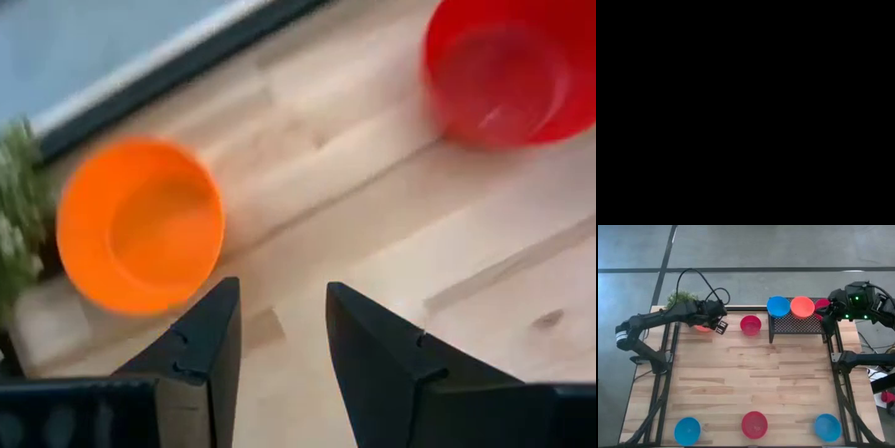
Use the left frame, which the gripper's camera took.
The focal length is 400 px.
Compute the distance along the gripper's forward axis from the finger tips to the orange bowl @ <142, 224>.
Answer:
21.5 centimetres
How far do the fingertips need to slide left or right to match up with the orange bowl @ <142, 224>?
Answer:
10.1 centimetres left
